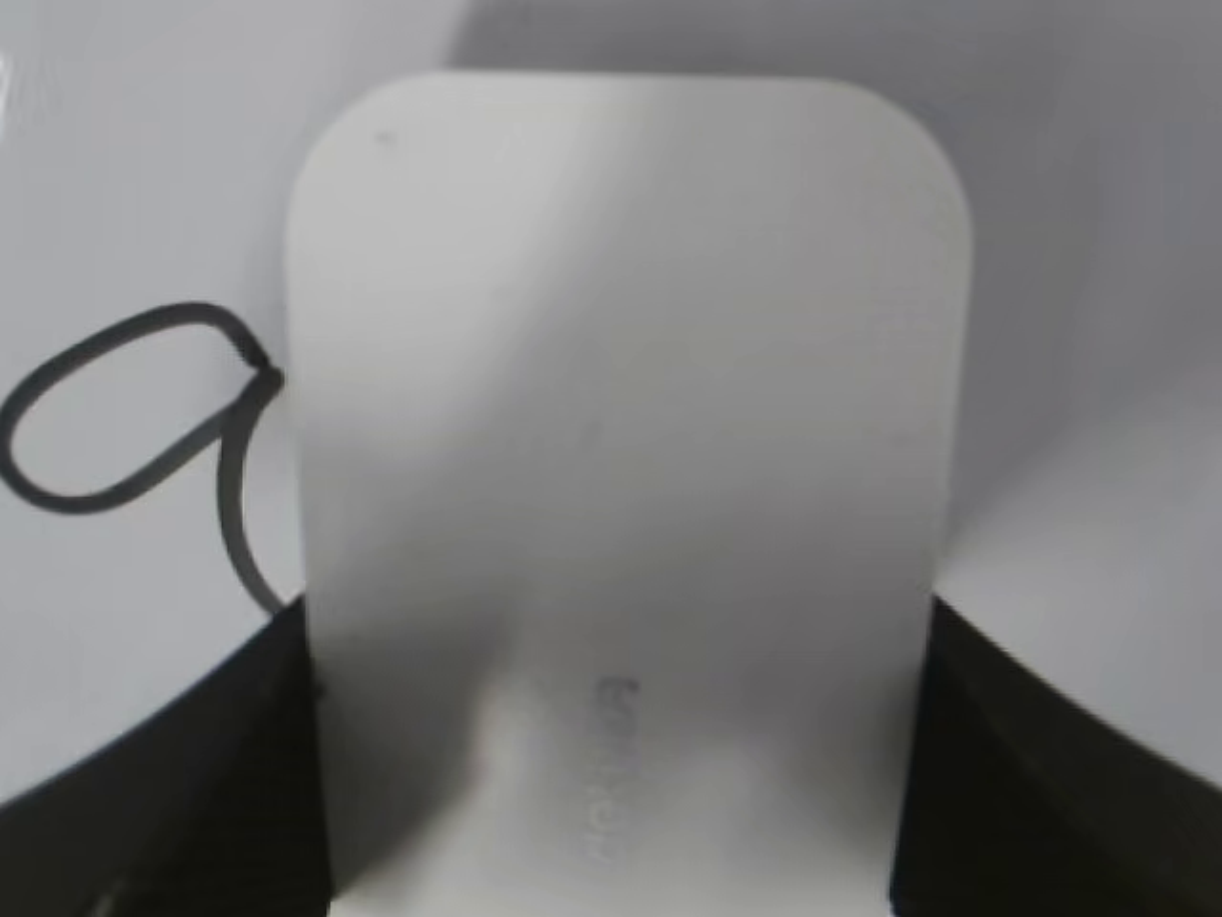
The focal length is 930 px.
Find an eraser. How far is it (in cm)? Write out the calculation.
Location: (631, 438)
Edges: (300, 494), (948, 494)
Size in pixels = 948 - 300 = 648 px
Real size ≈ 6.1 cm
Depth = focal length · real size / size in pixels = 930 · 6.1 / 648 = 8.8 cm
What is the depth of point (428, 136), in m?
0.080
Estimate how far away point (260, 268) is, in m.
0.140
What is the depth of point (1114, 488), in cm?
14.3
